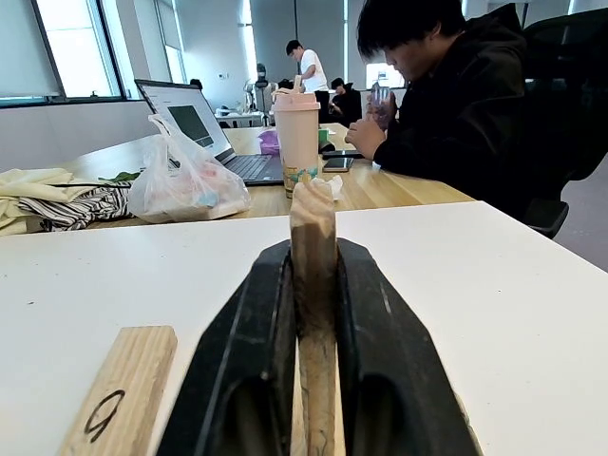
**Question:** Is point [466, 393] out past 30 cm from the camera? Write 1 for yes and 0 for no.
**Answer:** 0

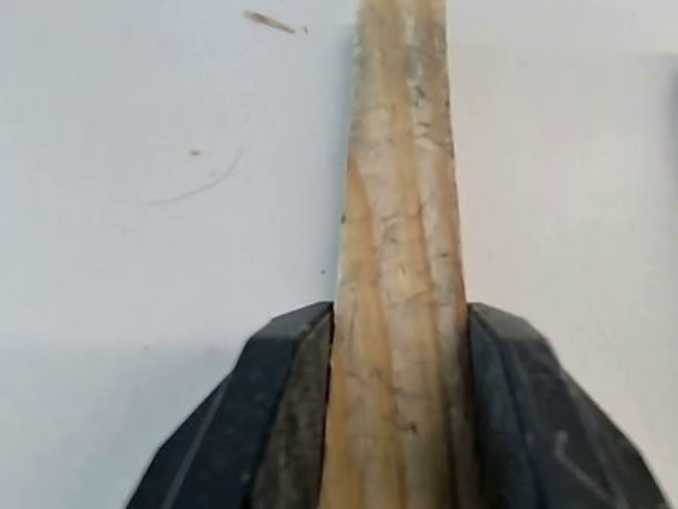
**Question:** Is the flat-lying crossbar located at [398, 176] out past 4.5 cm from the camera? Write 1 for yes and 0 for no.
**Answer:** 1

